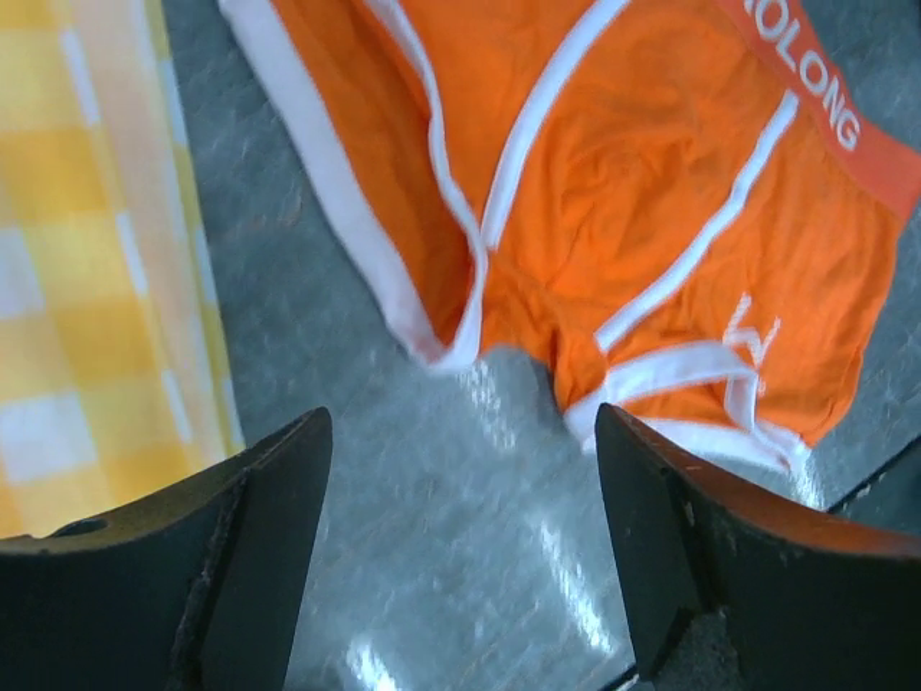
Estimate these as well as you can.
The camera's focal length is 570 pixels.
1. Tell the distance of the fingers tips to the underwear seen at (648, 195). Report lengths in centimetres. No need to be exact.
About 16 centimetres
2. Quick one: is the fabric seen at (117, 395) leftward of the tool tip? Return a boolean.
True
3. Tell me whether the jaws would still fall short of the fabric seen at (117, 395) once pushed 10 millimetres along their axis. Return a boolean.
True
